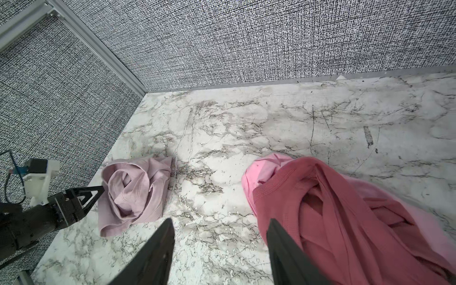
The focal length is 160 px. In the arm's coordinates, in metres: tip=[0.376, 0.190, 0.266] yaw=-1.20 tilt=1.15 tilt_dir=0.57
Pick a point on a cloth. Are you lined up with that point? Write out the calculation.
Cloth: at (135, 179)
Going straight down, the gripper lands at: (276, 250)
Error right in the image ≈ -0.298 m
Error up in the image ≈ 0.141 m
Image right, in the arm's axes = (cos(yaw), sin(yaw)) = (cos(-1.20), sin(-1.20)) = (0.362, -0.932)
Image up, in the arm's axes = (-sin(yaw), cos(yaw)) = (0.932, 0.362)
Move = error right · image right + error up · image up = -0.298 · (0.362, -0.932) + 0.141 · (0.932, 0.362) = (0.024, 0.329) m
New position = tip + move = (0.376, 0.190) + (0.024, 0.329) = (0.400, 0.519) m
Distance to move = √(0.024² + 0.329²) = 0.330 m
Lined up (within 0.02 m)? 0.330 ≥ 0.02, so no
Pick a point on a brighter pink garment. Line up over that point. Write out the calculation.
Brighter pink garment: at (266, 165)
Going straight down, the gripper lands at: (276, 250)
Error right in the image ≈ 0.014 m (measured in the arm's xy plane; from this camera angle, the point appears left of the landing spot)
Error up in the image ≈ 0.130 m
Image right, in the arm's axes = (cos(yaw), sin(yaw)) = (cos(-1.20), sin(-1.20)) = (0.362, -0.932)
Image up, in the arm's axes = (-sin(yaw), cos(yaw)) = (0.932, 0.362)
Move = error right · image right + error up · image up = 0.014 · (0.362, -0.932) + 0.130 · (0.932, 0.362) = (0.126, 0.034) m
New position = tip + move = (0.376, 0.190) + (0.126, 0.034) = (0.502, 0.224) m
Distance to move = √(0.126² + 0.034²) = 0.131 m
Lined up to begin with (within 0.02 m)? 0.131 ≥ 0.02, so no
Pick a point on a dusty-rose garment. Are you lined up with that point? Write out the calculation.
Dusty-rose garment: at (360, 238)
Going straight down, the gripper lands at: (276, 250)
Error right in the image ≈ 0.101 m
Error up in the image ≈ 0.004 m
Image right, in the arm's axes = (cos(yaw), sin(yaw)) = (cos(-1.20), sin(-1.20)) = (0.362, -0.932)
Image up, in the arm's axes = (-sin(yaw), cos(yaw)) = (0.932, 0.362)
Move = error right · image right + error up · image up = 0.101 · (0.362, -0.932) + 0.004 · (0.932, 0.362) = (0.040, -0.093) m
New position = tip + move = (0.376, 0.190) + (0.040, -0.093) = (0.416, 0.097) m
Distance to move = √(0.040² + (-0.093)²) = 0.101 m
Lined up (within 0.02 m)? 0.101 ≥ 0.02, so no
